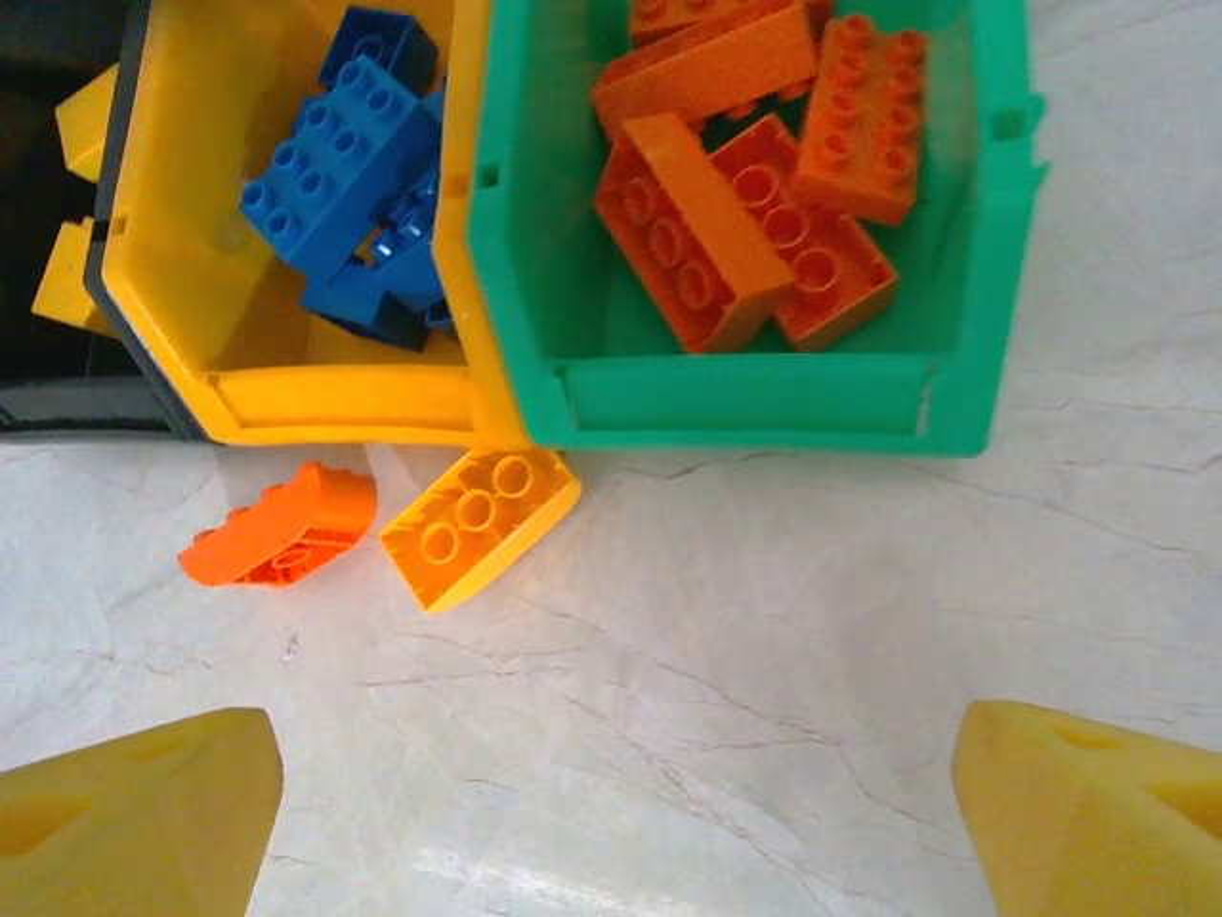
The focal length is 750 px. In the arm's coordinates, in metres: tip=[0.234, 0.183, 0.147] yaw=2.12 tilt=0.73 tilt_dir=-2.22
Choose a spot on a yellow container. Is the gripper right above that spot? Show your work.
Yellow container: at (327, 402)
Where the gripper would land: (756, 672)
Error right in the picture ≈ -0.123 m
Error up in the picture ≈ 0.083 m
Picture right, in the arm's axes = (cos(yaw), sin(yaw)) = (cos(2.12), sin(2.12)) = (-0.522, 0.853)
Picture up, in the arm's axes = (-sin(yaw), cos(yaw)) = (-0.853, -0.522)
Move = error right × picture right + error up × picture up = -0.123 × (-0.522, 0.853) + 0.083 × (-0.853, -0.522) = (-0.007, -0.148) m
Target = tip + move = (0.234, 0.183) + (-0.007, -0.148) = (0.227, 0.035) m
Length of the move = √((-0.007)² + (-0.148)²) = 0.148 m
Lined up (within 0.02 m)? 0.148 ≥ 0.02, so no
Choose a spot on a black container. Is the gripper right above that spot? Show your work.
Black container: at (44, 54)
Where the gripper would land: (756, 672)
Error right in the picture ≈ -0.270 m
Error up in the picture ≈ 0.246 m
Picture right, in the arm's axes = (cos(yaw), sin(yaw)) = (cos(2.12), sin(2.12)) = (-0.522, 0.853)
Picture up, in the arm's axes = (-sin(yaw), cos(yaw)) = (-0.853, -0.522)
Move = error right × picture right + error up × picture up = -0.270 × (-0.522, 0.853) + 0.246 × (-0.853, -0.522) = (-0.069, -0.359) m
Target = tip + move = (0.234, 0.183) + (-0.069, -0.359) = (0.165, -0.176) m
Length of the move = √((-0.069)² + (-0.359)²) = 0.366 m
Lined up (within 0.02 m)? 0.366 ≥ 0.02, so no
